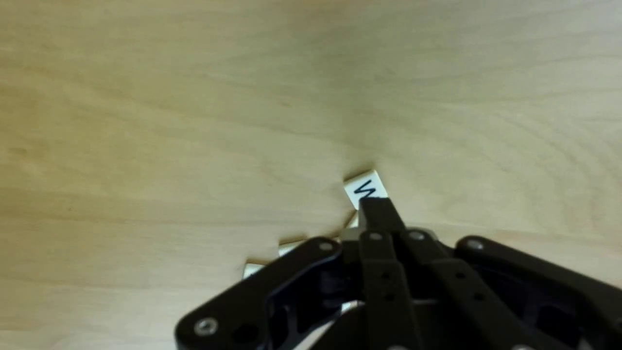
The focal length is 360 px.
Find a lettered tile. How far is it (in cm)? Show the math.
Location: (363, 186)
Edges: (348, 196), (381, 182)
Apparent size = √((381 - 348)² + (196 - 182)²) = 36 px
Physical size ≈ 1.9 cm
Depth = focal length · physical size / apparent size = 360 · 1.9 / 36 = 19.0 cm
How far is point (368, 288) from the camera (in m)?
0.092
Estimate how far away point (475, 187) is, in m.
0.196
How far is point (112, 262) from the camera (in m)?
0.212
